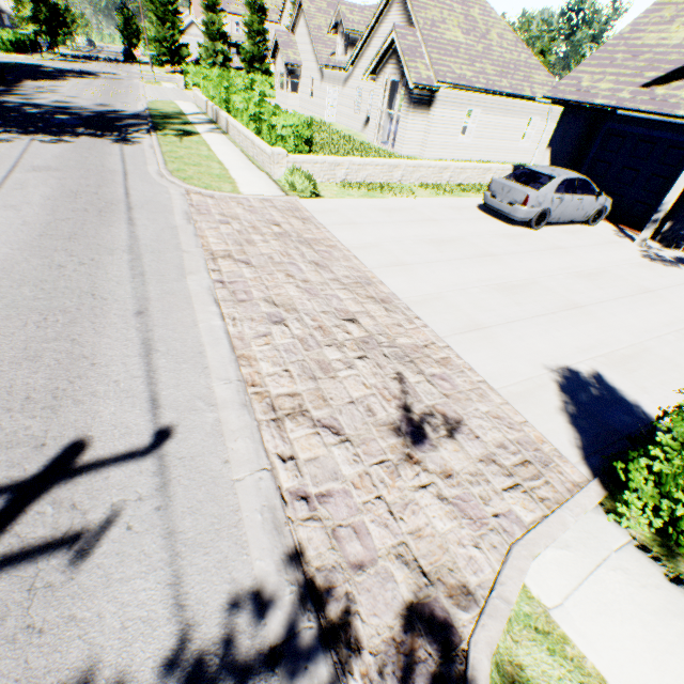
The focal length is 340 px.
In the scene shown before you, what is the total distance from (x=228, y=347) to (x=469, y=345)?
3.78 meters

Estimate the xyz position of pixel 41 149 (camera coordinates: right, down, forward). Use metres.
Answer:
(-10.01, -6.42, 11.38)

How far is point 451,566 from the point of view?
2945 mm

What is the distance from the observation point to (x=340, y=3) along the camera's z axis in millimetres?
23250

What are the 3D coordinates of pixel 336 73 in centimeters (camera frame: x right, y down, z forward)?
(-45, -2041, 2597)

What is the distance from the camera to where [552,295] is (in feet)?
24.5

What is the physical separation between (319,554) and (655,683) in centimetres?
259

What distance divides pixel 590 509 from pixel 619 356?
3614 mm

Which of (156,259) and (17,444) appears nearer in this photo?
(17,444)

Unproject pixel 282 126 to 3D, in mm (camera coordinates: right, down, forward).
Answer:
(-2054, -7458, 11844)

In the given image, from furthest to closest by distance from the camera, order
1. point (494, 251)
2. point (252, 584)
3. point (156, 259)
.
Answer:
point (494, 251) > point (156, 259) > point (252, 584)

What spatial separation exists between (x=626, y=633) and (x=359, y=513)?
7.37ft

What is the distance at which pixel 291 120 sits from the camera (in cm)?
1162

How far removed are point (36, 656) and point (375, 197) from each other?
488 inches

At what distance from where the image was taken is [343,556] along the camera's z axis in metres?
2.91

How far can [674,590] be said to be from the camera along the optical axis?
299 centimetres

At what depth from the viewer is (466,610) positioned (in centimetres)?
271

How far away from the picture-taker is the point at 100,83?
27.9m

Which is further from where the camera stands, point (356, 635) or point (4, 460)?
point (4, 460)

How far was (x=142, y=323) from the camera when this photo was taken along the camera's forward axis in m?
5.02

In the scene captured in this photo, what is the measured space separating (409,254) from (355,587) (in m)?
7.01

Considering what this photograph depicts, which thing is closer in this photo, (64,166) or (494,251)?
(494,251)

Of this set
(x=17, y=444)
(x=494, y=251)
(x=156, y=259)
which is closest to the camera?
(x=17, y=444)
